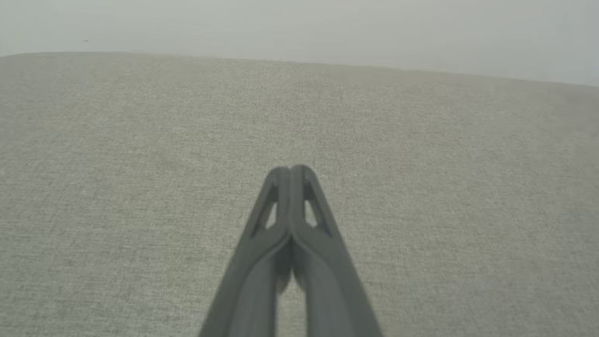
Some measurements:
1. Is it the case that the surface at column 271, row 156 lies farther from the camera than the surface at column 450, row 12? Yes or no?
No.
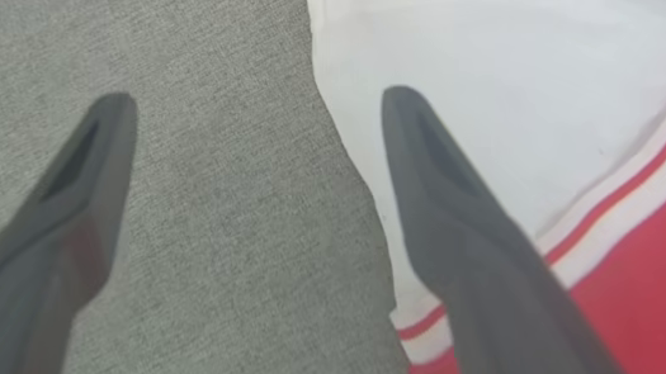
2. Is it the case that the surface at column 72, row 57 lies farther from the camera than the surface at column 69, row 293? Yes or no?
Yes.
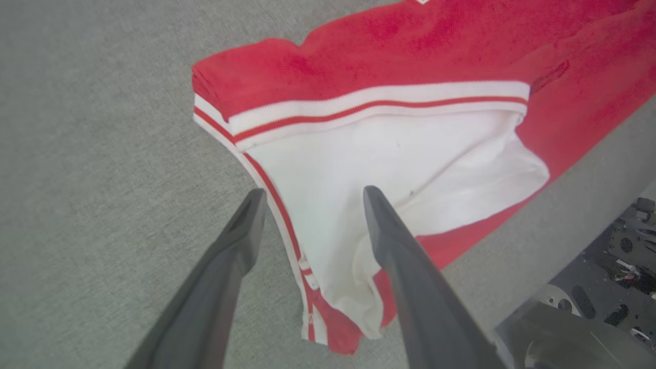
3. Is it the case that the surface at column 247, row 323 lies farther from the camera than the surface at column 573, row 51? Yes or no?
No.
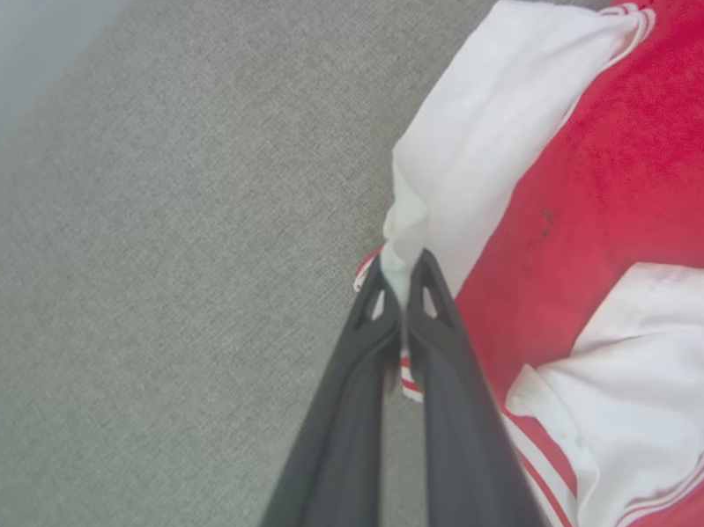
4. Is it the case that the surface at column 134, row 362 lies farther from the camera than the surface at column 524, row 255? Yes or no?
Yes.
